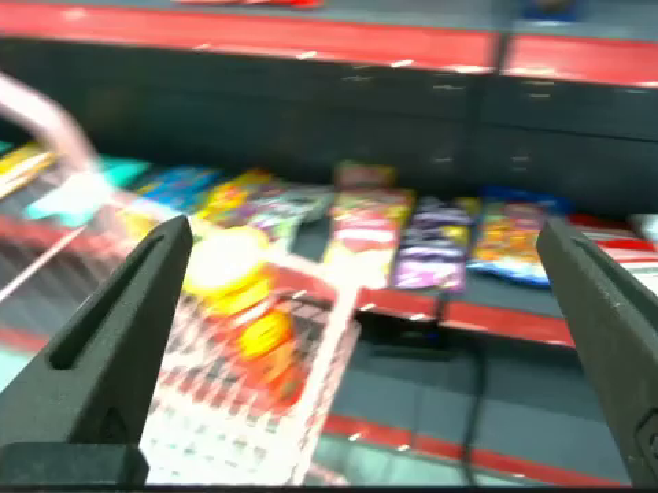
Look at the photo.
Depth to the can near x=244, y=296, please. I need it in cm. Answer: Roughly 38.1 cm from the viewpoint.
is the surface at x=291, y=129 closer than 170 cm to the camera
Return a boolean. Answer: True
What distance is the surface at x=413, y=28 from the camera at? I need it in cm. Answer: Approximately 46.8 cm.
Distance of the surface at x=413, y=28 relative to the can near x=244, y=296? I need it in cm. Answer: Best guess: 33.0 cm.
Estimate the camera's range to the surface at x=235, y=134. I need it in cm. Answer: Somewhere near 97.0 cm.
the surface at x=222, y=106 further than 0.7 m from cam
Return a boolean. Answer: True
